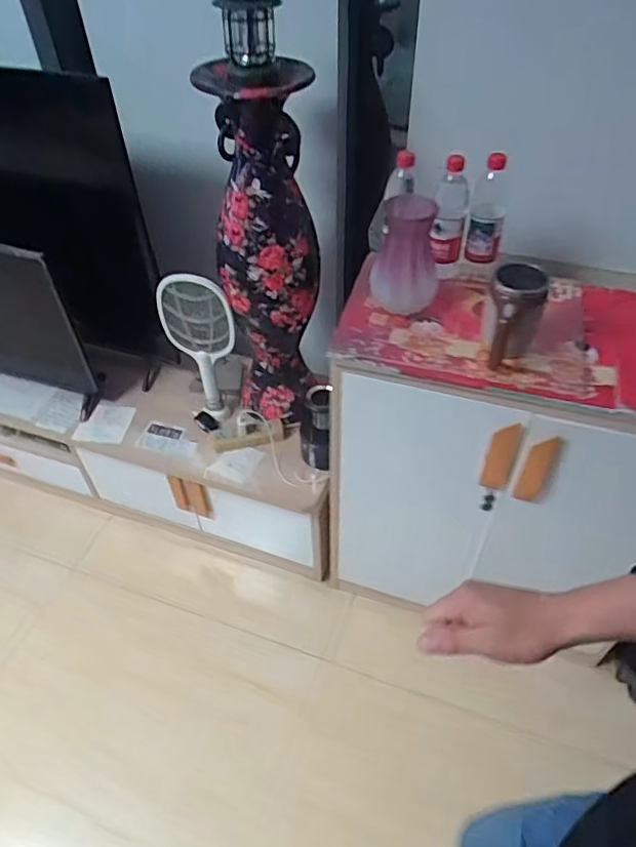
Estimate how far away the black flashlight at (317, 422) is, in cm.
134.9
